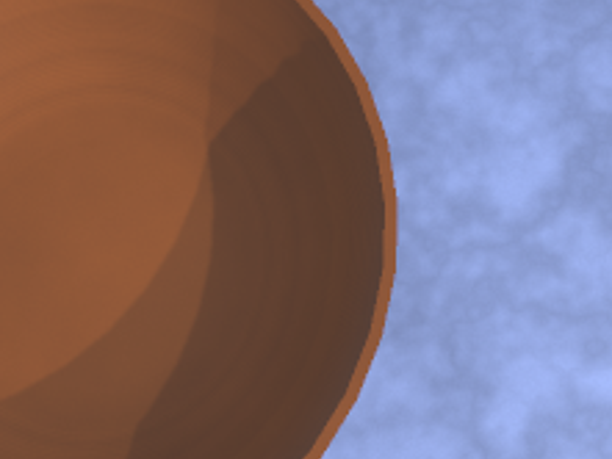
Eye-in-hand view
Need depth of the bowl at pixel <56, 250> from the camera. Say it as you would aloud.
twenty-four centimetres
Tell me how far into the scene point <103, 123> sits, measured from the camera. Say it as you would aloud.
twenty-five centimetres
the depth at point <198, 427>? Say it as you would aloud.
twenty-two centimetres
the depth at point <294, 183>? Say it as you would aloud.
twenty-three centimetres
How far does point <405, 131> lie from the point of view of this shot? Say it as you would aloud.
twenty-four centimetres
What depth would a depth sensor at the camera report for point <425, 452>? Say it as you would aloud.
twenty-one centimetres
